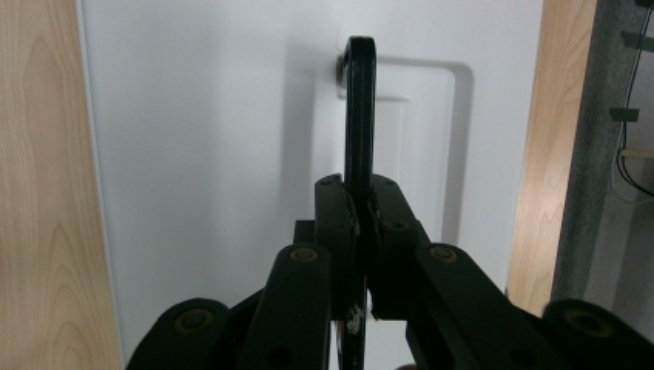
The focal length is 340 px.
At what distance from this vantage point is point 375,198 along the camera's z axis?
0.303 feet

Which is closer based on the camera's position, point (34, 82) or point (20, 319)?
point (34, 82)

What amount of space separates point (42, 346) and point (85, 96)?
0.190 m

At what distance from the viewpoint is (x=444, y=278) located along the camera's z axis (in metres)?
0.065

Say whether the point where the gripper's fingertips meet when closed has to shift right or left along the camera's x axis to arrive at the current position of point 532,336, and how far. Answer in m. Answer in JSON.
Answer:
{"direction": "right", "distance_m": 0.023}

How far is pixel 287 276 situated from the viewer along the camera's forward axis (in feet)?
0.214

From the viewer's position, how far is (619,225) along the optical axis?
4.113ft

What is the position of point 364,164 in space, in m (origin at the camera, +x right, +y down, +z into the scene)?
(0.011, -0.006, 0.094)

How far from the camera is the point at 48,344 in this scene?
0.252 metres

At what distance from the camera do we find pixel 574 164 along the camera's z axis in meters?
1.146

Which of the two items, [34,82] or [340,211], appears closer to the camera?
[340,211]

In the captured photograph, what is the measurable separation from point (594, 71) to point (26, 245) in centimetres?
146.0

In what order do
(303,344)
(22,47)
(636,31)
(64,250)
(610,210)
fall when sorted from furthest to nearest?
1. (610,210)
2. (636,31)
3. (64,250)
4. (22,47)
5. (303,344)

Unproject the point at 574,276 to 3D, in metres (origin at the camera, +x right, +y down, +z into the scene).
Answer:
(0.926, 0.344, 1.240)

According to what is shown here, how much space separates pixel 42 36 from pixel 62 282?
17.3 cm

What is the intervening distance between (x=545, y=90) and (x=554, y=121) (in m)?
0.034

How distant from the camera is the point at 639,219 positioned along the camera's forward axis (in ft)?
4.187

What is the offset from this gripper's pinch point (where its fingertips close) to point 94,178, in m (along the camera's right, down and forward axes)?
(-0.176, -0.011, 0.129)

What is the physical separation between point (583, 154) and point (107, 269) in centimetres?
139.6

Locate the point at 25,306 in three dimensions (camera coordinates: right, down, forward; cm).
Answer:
(-22.0, 8.9, 24.3)

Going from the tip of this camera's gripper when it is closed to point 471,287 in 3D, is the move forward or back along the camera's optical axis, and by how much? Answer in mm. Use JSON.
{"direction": "back", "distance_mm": 50}

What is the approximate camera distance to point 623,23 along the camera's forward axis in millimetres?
1097

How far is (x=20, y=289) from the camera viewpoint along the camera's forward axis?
24.1cm

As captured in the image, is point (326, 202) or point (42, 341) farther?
point (42, 341)

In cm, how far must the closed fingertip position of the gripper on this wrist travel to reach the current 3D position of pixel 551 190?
33.3

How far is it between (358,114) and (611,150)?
1485 mm

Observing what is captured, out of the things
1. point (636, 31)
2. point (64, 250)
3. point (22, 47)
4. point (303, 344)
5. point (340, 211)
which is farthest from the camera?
point (636, 31)
